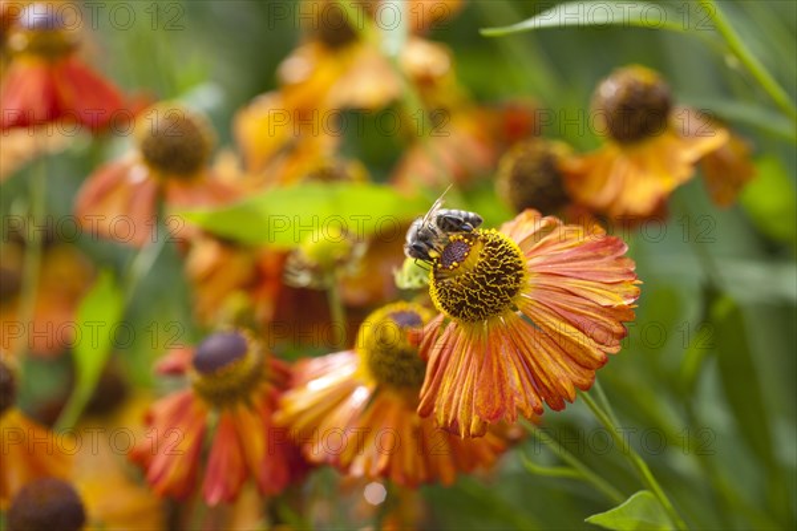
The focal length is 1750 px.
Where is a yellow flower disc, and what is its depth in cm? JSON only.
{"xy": [477, 276], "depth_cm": 28.6}
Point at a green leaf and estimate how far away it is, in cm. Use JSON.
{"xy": [314, 213], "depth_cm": 32.9}
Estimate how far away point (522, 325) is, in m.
0.28
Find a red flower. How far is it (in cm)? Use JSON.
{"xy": [522, 319], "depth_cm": 28.7}
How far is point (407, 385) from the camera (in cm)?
31.2
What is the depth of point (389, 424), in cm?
30.9
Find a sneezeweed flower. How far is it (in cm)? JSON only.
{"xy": [379, 409], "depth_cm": 31.4}
